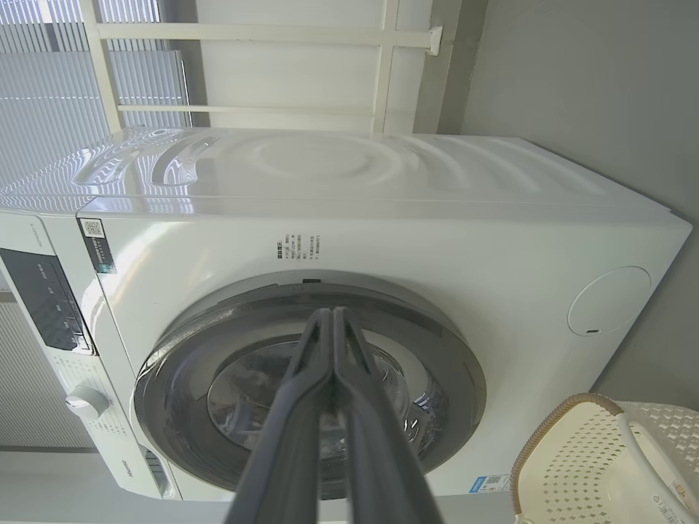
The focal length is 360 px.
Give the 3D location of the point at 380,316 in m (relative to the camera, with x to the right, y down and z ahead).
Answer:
(0.031, 0.054, 0.355)

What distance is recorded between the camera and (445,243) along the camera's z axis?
14.15 inches

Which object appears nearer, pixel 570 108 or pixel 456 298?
pixel 456 298

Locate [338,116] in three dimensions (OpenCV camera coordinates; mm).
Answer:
(-29, -394, 955)

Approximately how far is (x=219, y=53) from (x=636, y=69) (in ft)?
2.786

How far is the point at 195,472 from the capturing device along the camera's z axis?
0.490m

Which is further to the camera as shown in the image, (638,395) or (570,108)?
(570,108)

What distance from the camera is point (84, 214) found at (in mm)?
327

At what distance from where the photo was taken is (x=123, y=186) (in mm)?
381

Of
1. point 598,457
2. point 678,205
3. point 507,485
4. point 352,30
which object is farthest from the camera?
point 352,30

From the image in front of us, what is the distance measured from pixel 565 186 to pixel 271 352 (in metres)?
0.413

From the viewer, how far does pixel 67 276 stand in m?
0.363

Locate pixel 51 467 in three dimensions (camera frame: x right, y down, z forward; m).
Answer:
(-1.238, 0.861, 1.332)

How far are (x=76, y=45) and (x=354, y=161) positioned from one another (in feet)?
2.765

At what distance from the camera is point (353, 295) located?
34.7 cm

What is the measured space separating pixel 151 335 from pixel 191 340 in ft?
0.279

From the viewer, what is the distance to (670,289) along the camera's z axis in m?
0.415

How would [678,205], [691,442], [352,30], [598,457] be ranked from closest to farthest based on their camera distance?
1. [691,442]
2. [678,205]
3. [598,457]
4. [352,30]

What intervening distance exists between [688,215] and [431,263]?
0.288m

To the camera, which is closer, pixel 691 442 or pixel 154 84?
pixel 691 442

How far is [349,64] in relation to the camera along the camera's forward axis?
0.901 meters

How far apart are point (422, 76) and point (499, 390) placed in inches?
31.02

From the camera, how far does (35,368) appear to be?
1.222m
